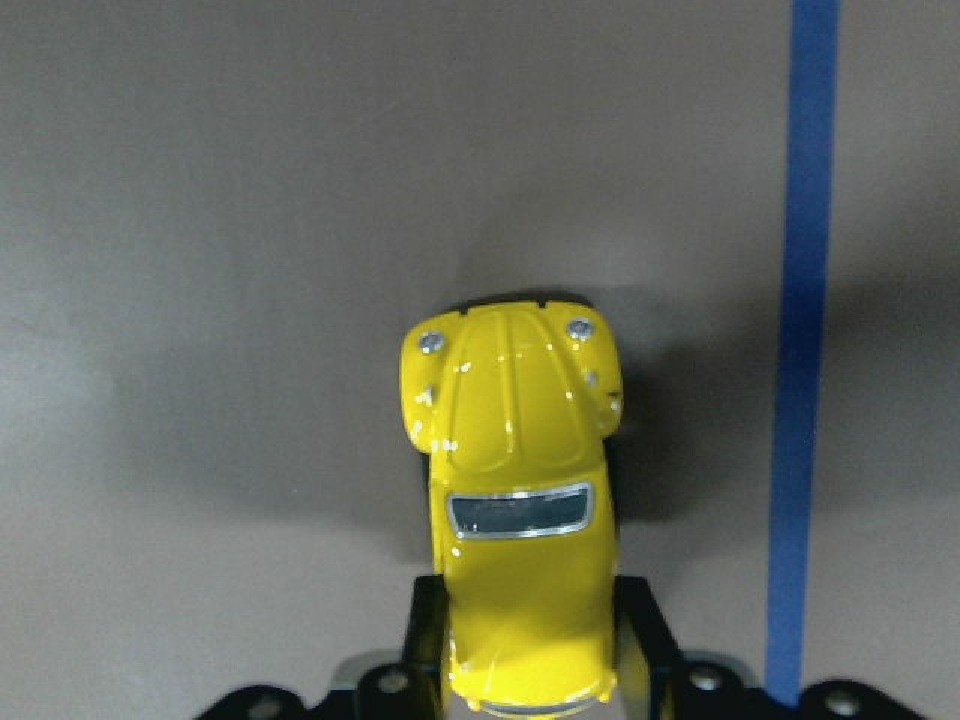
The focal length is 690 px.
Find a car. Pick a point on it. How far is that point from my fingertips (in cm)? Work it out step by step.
Where the fingertips would meet: pixel (537, 612), depth ≈ 16.0 cm
Car: pixel (513, 452), depth ≈ 14.6 cm
Ahead = object depth - fingertip depth = 14.6 - 16.0 = -1.4 cm
Right of the fingertips ≈ -0.6 cm
Down from the fingertips ≈ -3.9 cm
Total distance = √(ahead² + right² + down²) = √((-1.4)² + (-0.6)² + (-3.9)²) = 4.2 cm
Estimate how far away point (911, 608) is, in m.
0.184
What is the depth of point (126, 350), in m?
0.165
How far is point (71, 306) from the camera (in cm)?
16.2
